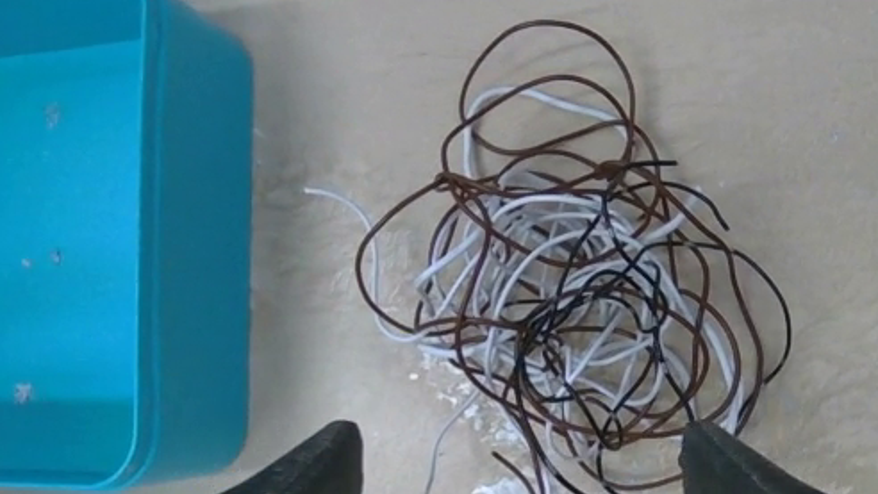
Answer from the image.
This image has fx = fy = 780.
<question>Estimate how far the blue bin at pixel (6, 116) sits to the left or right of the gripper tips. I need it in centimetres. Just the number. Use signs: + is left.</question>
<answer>23.1</answer>
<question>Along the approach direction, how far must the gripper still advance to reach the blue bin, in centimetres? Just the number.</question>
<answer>21.6</answer>
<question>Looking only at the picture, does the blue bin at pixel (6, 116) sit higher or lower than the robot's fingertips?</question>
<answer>higher</answer>
